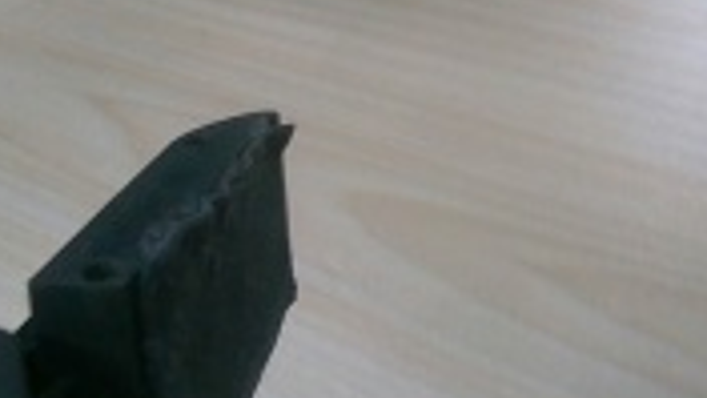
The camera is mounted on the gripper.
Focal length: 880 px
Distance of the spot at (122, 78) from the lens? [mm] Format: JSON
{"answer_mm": 263}
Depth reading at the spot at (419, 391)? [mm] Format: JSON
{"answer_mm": 182}
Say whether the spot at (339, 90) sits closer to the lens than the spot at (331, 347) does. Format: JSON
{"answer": false}
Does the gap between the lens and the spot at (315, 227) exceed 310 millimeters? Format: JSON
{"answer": false}
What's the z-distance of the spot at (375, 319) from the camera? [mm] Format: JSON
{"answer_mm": 195}
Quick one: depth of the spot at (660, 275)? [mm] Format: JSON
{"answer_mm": 190}
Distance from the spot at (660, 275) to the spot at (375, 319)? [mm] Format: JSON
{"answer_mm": 64}
